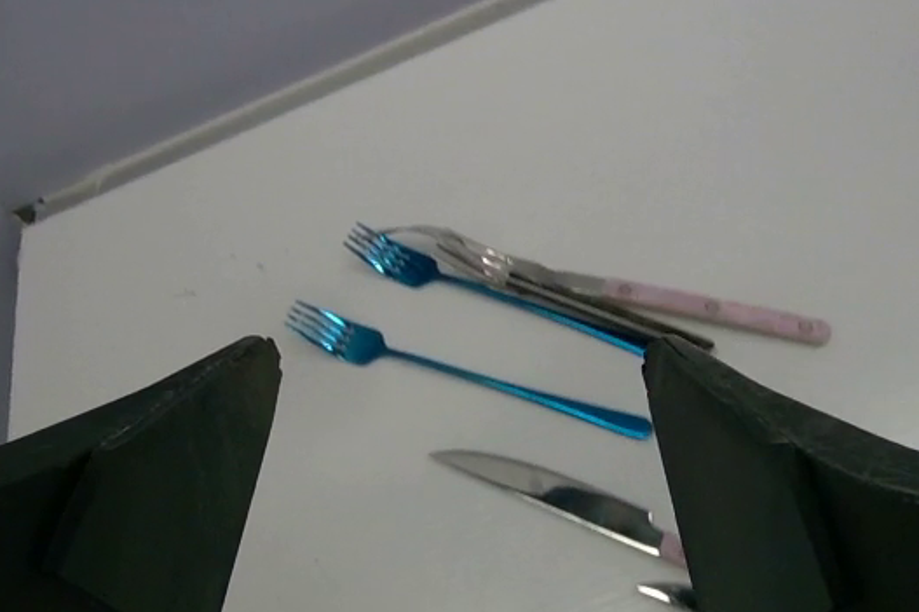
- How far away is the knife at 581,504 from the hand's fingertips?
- The knife at 581,504 sits 0.204m from the gripper's fingertips.
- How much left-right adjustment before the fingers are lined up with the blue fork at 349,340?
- Measured sideways from the fingers, the position of the blue fork at 349,340 is 0.072m to the left.
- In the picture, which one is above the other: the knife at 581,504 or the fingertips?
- In the picture, the fingertips are above the knife at 581,504.
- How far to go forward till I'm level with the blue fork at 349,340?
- The approach depth from the fingertips to the blue fork at 349,340 is about 0.137m.
